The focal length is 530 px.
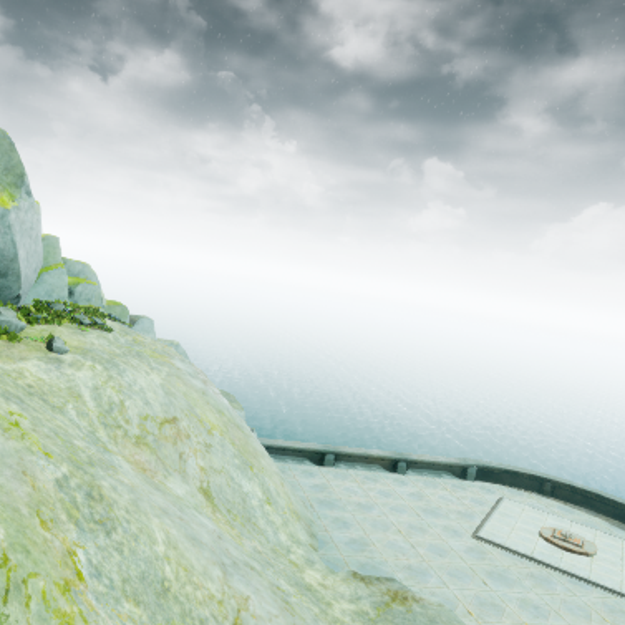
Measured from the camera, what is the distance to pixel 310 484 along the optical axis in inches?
915

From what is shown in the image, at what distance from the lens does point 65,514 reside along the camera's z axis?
8.05 meters

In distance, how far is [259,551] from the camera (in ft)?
48.3

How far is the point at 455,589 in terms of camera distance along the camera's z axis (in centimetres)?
1739

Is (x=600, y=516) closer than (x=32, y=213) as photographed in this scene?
No

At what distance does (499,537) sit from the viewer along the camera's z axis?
71.1 feet

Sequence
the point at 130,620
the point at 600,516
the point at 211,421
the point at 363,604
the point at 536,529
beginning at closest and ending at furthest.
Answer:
1. the point at 130,620
2. the point at 363,604
3. the point at 211,421
4. the point at 536,529
5. the point at 600,516

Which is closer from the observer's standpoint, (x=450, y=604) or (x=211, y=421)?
(x=450, y=604)

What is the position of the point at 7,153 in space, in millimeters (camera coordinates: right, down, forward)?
(-11547, -6005, 18409)

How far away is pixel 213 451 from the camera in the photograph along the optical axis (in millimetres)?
16809

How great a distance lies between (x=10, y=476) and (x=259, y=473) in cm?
1160

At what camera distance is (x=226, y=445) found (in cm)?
1784

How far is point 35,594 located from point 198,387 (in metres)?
14.0

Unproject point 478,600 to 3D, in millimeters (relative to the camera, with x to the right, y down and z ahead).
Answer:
(4766, 8568, 17034)

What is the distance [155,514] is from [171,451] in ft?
15.0

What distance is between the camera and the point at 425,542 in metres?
20.1

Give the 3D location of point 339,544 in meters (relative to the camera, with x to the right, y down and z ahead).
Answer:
(0.74, 7.81, 18.56)

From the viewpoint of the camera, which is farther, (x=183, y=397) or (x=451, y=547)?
(x=451, y=547)

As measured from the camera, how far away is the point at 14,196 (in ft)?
59.8

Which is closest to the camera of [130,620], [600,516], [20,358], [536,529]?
[130,620]

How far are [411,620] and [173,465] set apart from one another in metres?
7.41

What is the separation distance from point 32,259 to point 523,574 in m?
21.0

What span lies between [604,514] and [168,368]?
21.3m
